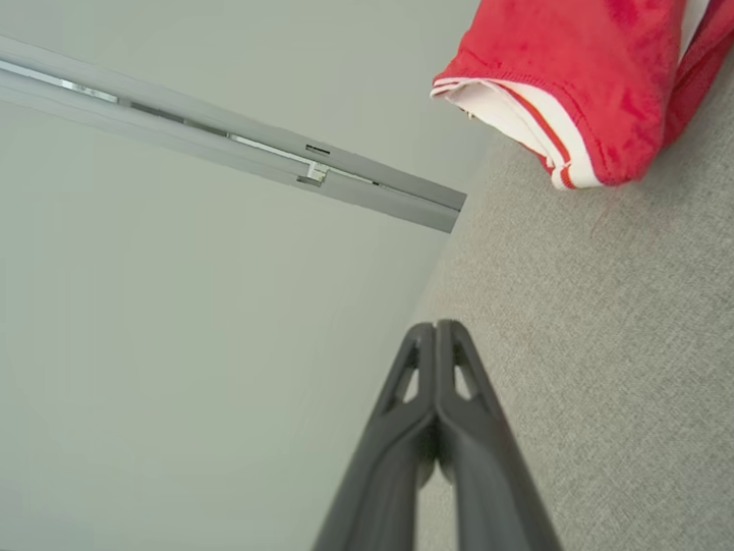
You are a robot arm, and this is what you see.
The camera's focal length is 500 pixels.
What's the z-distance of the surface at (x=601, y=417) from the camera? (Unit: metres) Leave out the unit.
0.185

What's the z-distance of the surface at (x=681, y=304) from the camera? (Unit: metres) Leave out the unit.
0.161

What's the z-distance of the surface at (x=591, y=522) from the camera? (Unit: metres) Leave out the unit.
0.178

